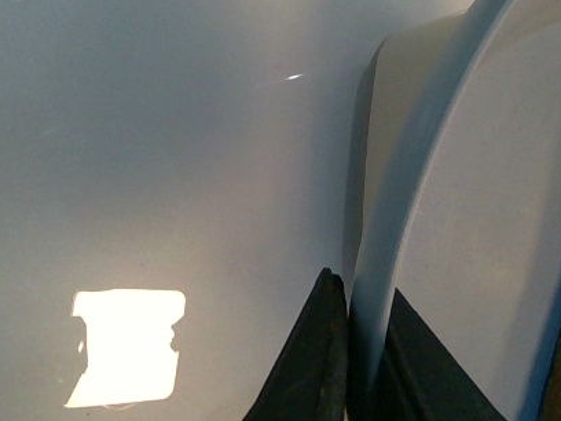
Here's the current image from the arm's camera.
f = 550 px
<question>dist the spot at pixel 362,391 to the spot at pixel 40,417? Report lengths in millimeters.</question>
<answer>approx 305 mm</answer>
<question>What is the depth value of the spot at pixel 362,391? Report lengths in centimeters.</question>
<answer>Estimated at 8.6 cm.</answer>
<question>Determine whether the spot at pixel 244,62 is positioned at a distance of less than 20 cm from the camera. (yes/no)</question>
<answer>no</answer>
